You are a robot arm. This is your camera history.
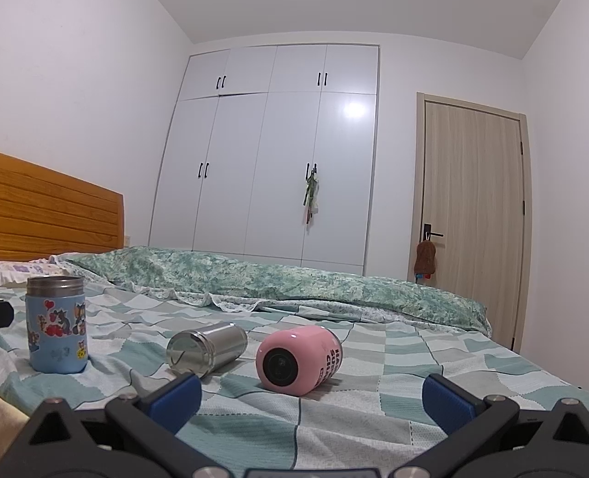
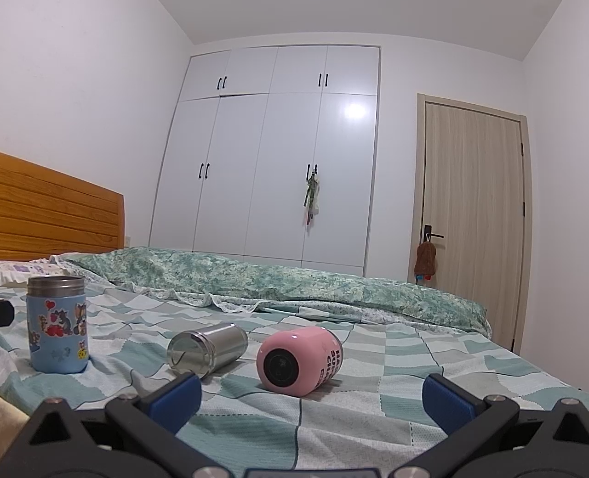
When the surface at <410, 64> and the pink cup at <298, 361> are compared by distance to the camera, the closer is the pink cup at <298, 361>.
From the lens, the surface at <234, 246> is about 8ft away.
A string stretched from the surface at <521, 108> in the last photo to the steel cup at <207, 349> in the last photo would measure 10ft.
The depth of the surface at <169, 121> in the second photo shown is 9ft.
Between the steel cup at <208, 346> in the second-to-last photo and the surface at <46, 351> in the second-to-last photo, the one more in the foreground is the surface at <46, 351> in the second-to-last photo.
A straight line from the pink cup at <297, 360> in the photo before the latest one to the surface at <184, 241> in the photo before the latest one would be 8ft long.
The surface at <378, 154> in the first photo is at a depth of 8ft.
